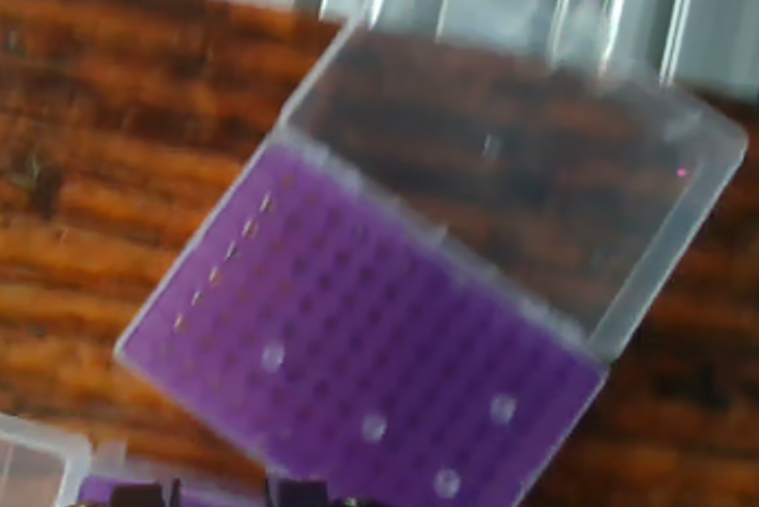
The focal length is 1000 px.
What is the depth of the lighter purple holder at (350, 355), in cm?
29.2
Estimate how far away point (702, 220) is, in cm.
31.9
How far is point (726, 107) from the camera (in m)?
0.339
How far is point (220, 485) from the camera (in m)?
0.336
